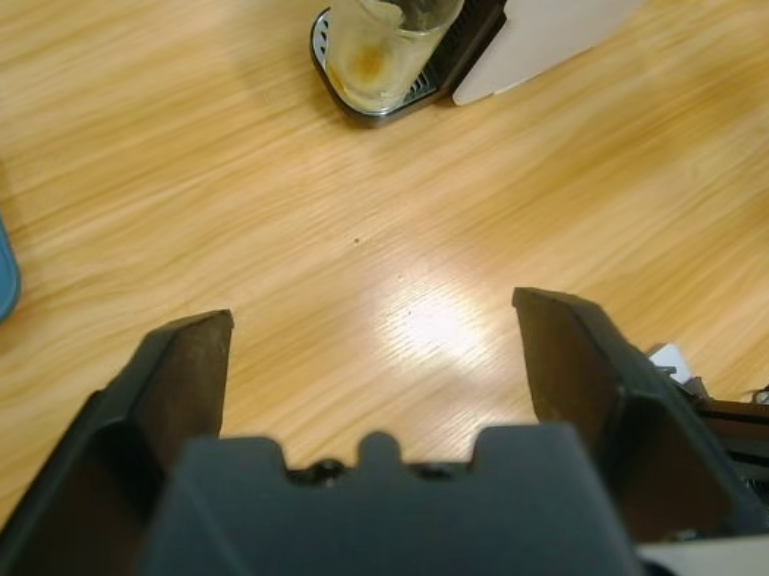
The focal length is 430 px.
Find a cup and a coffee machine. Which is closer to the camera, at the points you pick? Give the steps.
Cup: pixel (374, 31), depth ≈ 24.0 cm
Coffee machine: pixel (526, 19), depth ≈ 26.4 cm
Depths: 24.0 < 26.4
Closer: cup
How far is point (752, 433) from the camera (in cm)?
30.2
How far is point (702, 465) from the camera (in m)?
0.064
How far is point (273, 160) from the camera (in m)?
0.319
